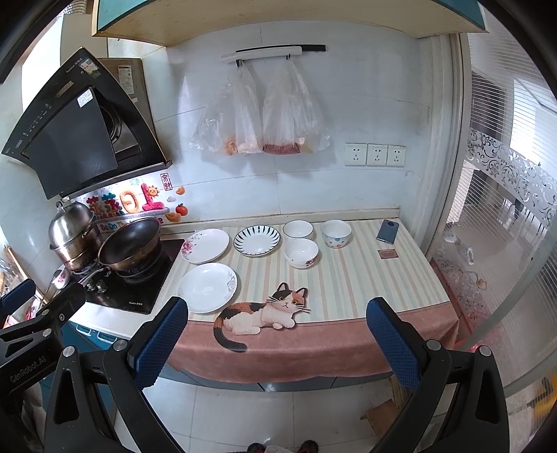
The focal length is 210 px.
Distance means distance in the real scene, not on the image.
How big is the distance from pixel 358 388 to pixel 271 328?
2.838ft

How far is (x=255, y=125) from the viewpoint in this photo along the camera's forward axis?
0.596 metres

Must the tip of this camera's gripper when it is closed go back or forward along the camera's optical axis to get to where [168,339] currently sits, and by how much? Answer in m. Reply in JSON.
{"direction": "back", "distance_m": 0.042}

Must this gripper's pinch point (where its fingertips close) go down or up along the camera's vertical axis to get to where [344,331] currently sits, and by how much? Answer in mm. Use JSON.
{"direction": "down", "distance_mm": 214}

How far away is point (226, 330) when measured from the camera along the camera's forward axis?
546 millimetres

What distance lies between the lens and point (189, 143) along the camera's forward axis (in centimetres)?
70.5

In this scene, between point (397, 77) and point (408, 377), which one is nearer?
point (408, 377)

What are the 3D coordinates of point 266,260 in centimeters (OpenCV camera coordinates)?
(-3.8, 8.4, 75.4)

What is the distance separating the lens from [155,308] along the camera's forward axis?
61.1 cm

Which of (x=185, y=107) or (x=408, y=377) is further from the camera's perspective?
(x=185, y=107)

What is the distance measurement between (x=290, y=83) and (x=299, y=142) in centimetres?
20.0

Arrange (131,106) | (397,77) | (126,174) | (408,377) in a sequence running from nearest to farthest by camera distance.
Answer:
(408,377) < (131,106) < (397,77) < (126,174)

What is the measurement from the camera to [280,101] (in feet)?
1.862

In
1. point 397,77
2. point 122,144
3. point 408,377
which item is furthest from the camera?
point 122,144

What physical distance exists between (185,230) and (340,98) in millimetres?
852

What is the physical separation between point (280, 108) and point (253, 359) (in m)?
0.731

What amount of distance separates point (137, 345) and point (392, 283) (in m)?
0.700

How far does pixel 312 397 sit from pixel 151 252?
1088 mm

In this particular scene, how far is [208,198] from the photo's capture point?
0.861 meters

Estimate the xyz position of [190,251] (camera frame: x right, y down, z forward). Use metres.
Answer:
(-0.356, 0.061, 0.831)

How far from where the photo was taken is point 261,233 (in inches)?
34.77

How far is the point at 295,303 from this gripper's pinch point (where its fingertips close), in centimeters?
50.0

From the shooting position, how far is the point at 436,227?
70.7cm

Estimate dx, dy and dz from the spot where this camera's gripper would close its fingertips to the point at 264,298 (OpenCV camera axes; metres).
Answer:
(-0.041, 0.149, 0.497)

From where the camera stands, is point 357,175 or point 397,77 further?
point 357,175

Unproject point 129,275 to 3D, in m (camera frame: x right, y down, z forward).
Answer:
(-0.562, 0.145, 0.667)

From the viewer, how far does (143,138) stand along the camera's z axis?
0.575 m
